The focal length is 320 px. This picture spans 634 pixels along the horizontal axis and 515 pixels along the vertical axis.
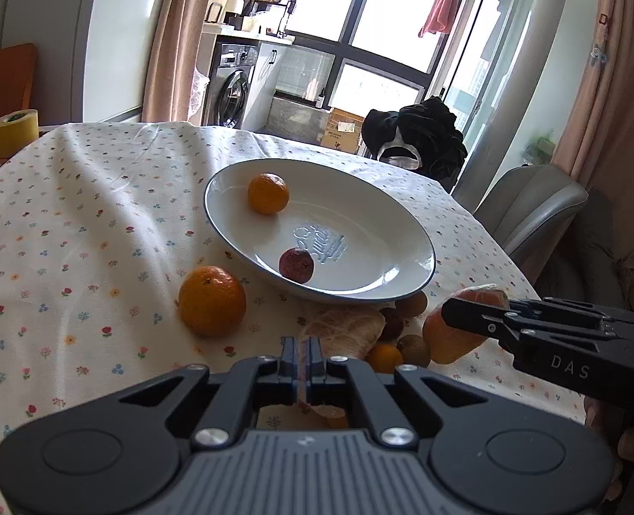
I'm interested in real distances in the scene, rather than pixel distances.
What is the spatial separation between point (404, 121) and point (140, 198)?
45.78 inches

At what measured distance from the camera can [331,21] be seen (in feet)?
7.261

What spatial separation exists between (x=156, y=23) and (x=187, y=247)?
1107 millimetres

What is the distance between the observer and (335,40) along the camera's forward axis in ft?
7.569

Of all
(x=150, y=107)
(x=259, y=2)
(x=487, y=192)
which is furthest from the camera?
(x=259, y=2)

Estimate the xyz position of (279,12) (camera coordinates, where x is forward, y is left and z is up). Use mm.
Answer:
(2088, 292, 2094)

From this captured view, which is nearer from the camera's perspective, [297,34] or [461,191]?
[461,191]

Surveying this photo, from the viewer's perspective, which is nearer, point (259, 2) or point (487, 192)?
point (487, 192)

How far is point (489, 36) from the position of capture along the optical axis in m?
1.542

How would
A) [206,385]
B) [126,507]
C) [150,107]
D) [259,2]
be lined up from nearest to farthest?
[126,507]
[206,385]
[150,107]
[259,2]

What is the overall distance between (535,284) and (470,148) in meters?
0.737

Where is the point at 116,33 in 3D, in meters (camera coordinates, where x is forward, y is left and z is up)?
(0.643, 0.604, 0.702)

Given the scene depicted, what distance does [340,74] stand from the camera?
2486mm

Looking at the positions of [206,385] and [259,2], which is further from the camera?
[259,2]

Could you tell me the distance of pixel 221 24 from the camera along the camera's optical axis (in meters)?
1.235

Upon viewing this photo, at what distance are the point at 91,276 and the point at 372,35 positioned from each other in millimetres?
2880

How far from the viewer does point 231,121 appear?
185.8 cm

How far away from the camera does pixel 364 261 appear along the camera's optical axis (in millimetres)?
293

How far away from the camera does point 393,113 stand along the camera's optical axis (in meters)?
1.279

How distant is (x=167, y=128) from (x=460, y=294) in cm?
47.3

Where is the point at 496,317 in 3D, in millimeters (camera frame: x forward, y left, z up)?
(160, -105, -34)

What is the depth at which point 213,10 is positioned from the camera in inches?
47.97

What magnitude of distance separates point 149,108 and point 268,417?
1219 mm
